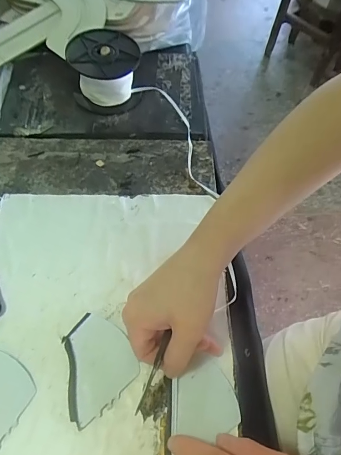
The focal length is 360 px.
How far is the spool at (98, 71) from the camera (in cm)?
49.0
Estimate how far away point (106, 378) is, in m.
0.316
